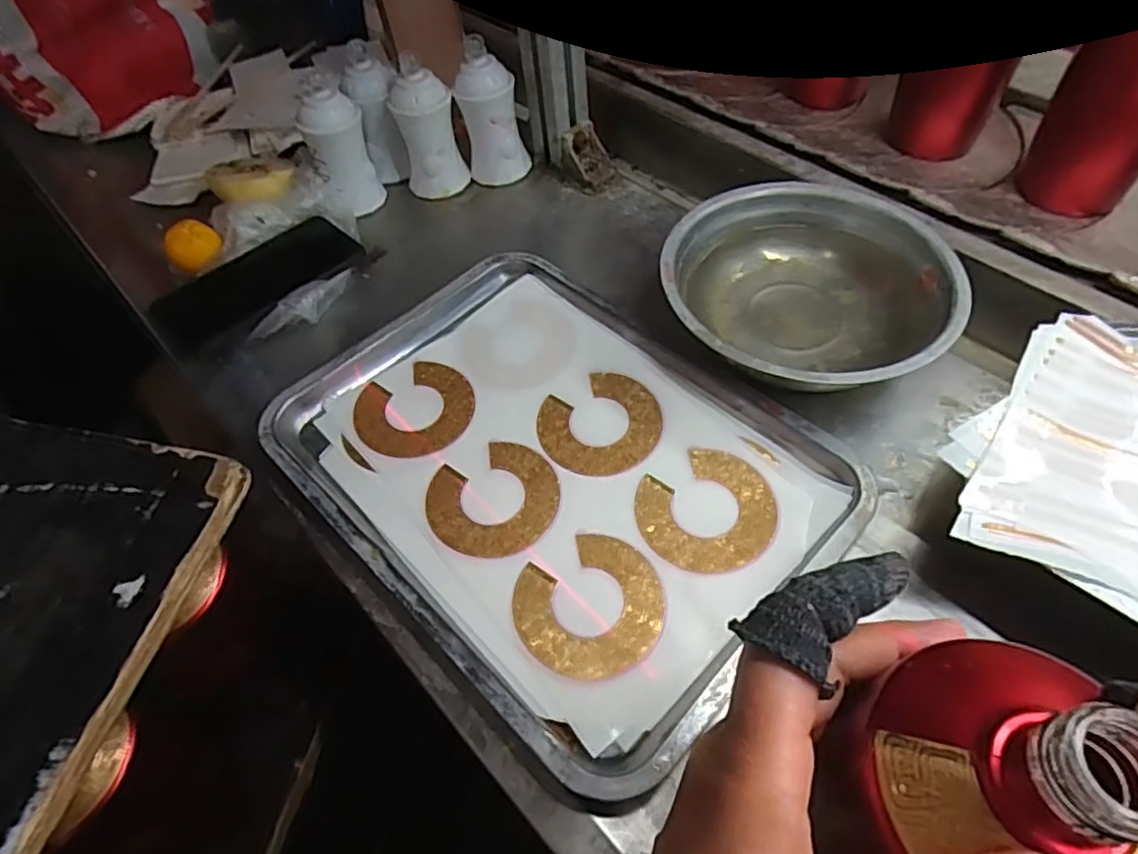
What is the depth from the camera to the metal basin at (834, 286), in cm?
46.2
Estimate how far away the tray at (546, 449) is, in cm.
42.2
